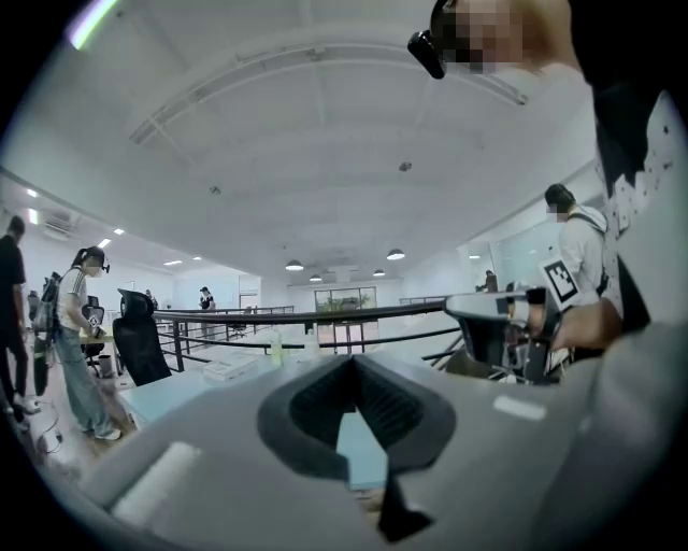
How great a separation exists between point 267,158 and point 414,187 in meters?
3.336

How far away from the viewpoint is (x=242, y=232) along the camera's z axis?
4.035m

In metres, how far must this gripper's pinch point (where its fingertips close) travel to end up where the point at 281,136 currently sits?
3.170

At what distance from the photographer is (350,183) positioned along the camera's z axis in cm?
337.9

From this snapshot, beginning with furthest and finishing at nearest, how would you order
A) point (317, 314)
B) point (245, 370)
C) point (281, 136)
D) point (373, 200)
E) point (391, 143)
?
point (373, 200) > point (391, 143) > point (281, 136) > point (317, 314) > point (245, 370)

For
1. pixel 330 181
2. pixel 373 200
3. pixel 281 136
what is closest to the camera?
pixel 281 136

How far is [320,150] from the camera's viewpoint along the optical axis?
2.424 m

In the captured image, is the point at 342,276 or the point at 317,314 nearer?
the point at 317,314

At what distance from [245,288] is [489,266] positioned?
8.402 meters

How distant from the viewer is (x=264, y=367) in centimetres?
77.3

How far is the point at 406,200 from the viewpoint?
4093 mm

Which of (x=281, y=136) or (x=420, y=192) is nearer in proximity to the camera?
(x=281, y=136)

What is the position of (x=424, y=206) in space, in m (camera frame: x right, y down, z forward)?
(2.260, -2.080, 4.325)

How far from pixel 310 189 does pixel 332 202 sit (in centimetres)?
75.3

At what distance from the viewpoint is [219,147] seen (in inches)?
73.42

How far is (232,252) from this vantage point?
3805mm

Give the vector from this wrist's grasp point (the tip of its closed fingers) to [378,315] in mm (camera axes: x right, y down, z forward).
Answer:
(214, 228, 1010)

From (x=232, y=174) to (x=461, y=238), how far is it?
18.094 feet

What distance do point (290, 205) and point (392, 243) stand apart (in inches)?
168.55

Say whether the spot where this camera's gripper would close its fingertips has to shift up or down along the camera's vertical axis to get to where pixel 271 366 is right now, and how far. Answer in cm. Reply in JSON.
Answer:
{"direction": "down", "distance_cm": 44.8}

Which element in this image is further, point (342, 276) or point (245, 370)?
point (342, 276)

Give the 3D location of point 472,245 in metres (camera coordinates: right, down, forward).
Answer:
(3.658, -0.892, 4.034)

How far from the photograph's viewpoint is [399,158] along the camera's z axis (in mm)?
2702

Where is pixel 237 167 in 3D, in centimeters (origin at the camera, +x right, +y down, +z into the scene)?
(-210.5, -207.6, 238.8)

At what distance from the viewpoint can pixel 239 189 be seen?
9.801ft

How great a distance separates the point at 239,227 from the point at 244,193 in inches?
43.87

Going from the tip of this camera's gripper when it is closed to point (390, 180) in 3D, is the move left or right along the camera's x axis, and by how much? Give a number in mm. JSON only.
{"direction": "right", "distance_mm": 973}
